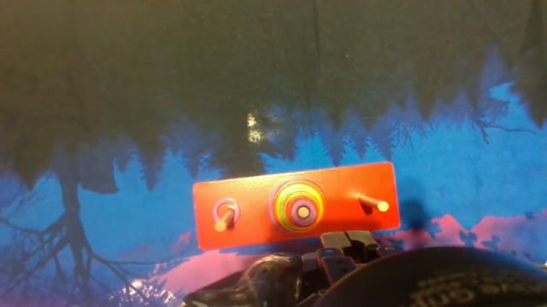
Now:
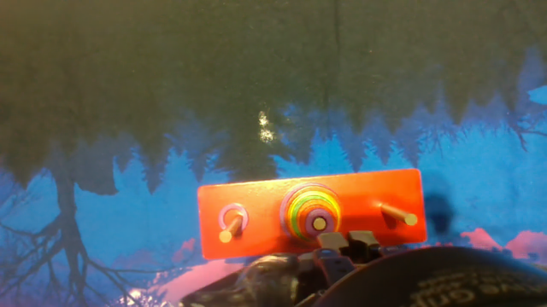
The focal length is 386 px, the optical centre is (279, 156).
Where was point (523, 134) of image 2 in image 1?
[485, 128]
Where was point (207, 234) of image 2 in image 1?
[202, 226]
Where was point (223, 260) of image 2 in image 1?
[218, 250]
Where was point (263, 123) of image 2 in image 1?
[251, 124]
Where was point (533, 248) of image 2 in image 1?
[495, 231]
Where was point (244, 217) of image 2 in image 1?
[235, 210]
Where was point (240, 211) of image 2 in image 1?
[232, 204]
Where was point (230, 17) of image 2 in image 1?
[218, 28]
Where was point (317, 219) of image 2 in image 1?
[301, 208]
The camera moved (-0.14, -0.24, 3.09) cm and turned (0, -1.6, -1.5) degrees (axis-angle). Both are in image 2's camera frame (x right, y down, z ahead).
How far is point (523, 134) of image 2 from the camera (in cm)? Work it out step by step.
Same point in image 1: (485, 128)
Lens distortion: small
With the camera's turn undone = (485, 128) rotated by (0, 1.6, 1.5) degrees = (500, 133)
Disparity in x = 500 - 523 = -23 px
Pixels from centre = 500 - 279 = 221 px
Depth = (focal length · move right - pixels from centre · move ahead) / disparity = (386 · (-0.14) - 221 · 3.09) / (-23) = (-54.04 - 682.89) / (-23) = -736.93 / (-23) = 32.0 cm
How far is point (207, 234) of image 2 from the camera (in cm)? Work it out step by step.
Same point in image 1: (202, 226)
Lens distortion: small
With the camera's turn undone = (202, 226) rotated by (0, 1.6, 1.5) degrees = (211, 224)
Disparity in y = 224 - 234 = -10 px
Pixels from centre = 224 - 156 = 68 px
Depth = (focal length · move down - pixels from centre · move ahead) / disparity = (386 · (-0.24) - 68 · 3.09) / (-10) = (-92.64 - 210.12) / (-10) = -302.76 / (-10) = 30.3 cm
